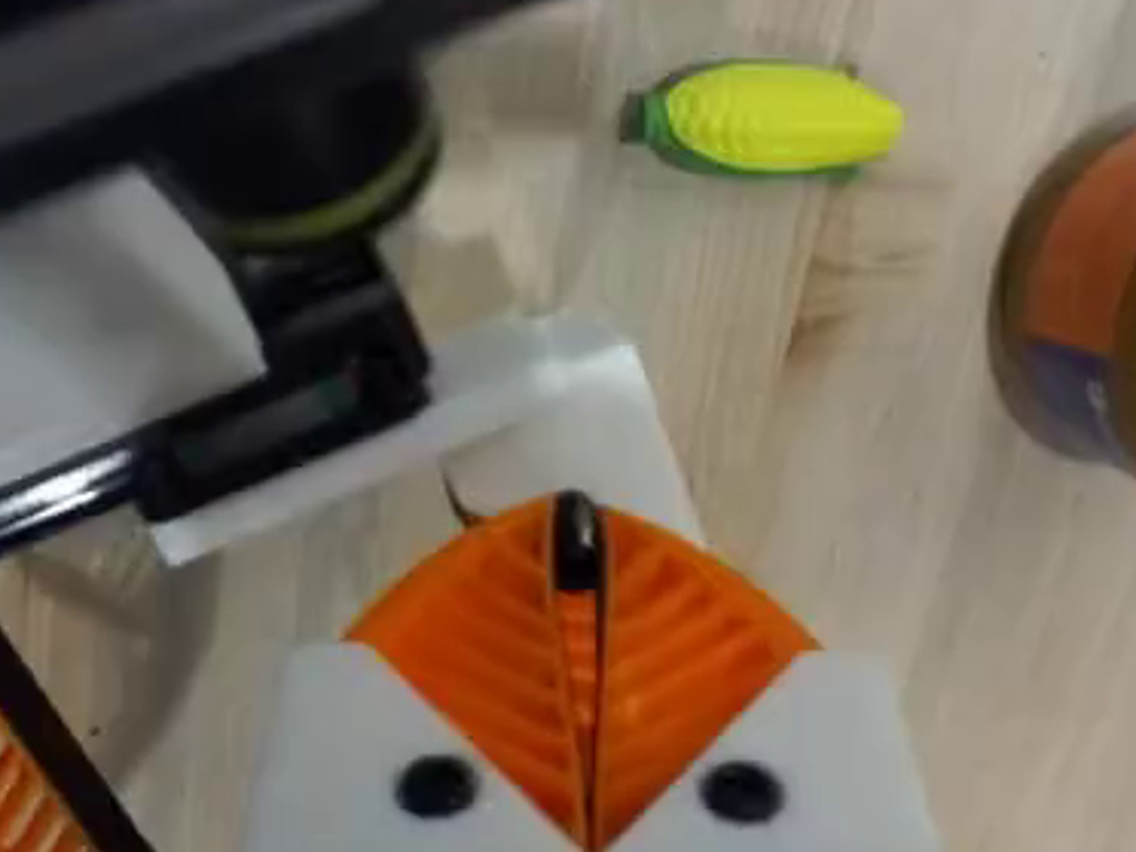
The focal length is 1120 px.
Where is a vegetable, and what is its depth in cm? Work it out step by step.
Location: (771, 117)
Endpoints: (621, 117), (902, 117)
Size in the image = 902 − 621 = 281 px
Physical size ≈ 8.9 cm
Depth = focal length × physical size / size in the image = 1120 × 8.9 / 281 = 35.5 cm
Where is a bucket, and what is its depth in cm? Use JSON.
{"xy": [1070, 291], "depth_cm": 36.5}
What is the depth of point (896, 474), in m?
0.43
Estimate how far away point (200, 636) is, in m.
0.39
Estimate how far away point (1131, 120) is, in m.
0.40
